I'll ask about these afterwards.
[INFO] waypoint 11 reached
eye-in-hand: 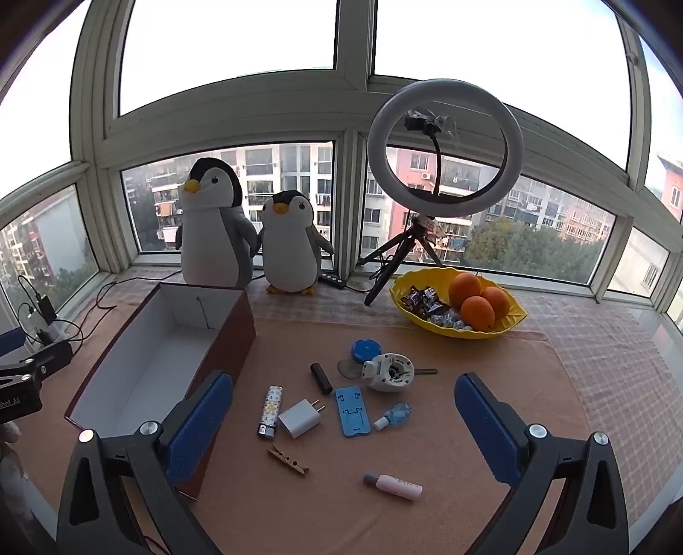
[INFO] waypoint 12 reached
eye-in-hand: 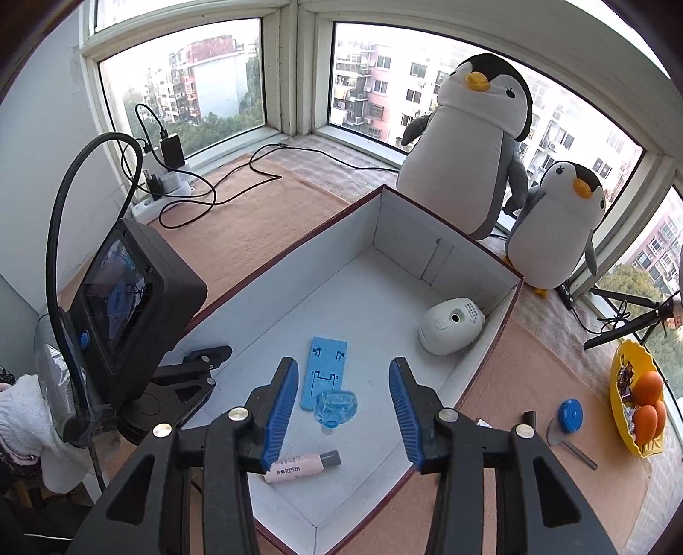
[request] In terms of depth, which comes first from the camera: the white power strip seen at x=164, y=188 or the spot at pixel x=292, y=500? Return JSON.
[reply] {"value": "spot at pixel x=292, y=500"}
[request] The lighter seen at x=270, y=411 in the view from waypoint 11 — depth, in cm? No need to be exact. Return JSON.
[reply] {"value_cm": 33}
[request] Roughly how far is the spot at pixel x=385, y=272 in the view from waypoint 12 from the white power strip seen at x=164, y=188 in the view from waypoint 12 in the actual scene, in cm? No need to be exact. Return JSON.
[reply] {"value_cm": 41}
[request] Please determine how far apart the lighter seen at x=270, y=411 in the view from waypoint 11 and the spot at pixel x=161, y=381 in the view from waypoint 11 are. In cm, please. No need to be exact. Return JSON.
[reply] {"value_cm": 21}
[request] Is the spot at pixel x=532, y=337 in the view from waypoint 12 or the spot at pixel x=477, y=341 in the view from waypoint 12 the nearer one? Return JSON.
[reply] {"value": "spot at pixel x=477, y=341 in the view from waypoint 12"}
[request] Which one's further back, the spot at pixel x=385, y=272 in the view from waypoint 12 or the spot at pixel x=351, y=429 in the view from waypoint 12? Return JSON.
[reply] {"value": "spot at pixel x=385, y=272 in the view from waypoint 12"}
